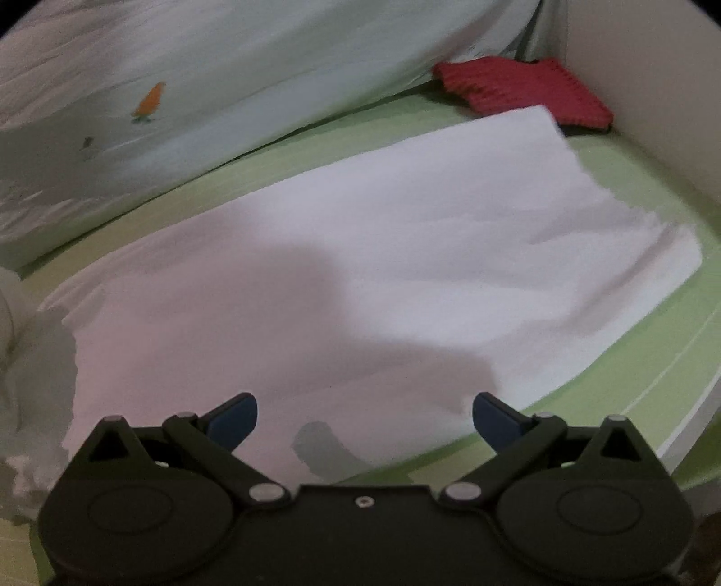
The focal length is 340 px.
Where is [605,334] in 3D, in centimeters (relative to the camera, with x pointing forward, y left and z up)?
(19.5, -17.0, -1.7)

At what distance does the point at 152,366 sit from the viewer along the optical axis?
0.735 feet

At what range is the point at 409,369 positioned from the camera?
200mm

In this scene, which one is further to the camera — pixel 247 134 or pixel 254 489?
pixel 247 134

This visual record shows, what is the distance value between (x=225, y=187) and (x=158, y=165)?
0.141 m

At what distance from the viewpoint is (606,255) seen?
9.50 inches

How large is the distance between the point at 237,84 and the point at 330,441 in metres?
0.472

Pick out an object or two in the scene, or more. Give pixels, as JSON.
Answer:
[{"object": "green grid-lined sheet", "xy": [666, 361]}]

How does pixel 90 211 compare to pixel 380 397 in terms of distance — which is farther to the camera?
pixel 90 211

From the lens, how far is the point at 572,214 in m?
0.281

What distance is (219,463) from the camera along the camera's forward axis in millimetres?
63

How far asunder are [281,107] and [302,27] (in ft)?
0.443

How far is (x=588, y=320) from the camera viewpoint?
20.5 centimetres

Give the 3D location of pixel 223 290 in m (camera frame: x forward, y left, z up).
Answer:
(0.263, 0.121, 0.018)

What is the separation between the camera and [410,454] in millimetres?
169

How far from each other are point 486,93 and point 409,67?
0.137 metres

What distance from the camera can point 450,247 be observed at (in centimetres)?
26.2

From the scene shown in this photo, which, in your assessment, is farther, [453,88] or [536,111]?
[453,88]
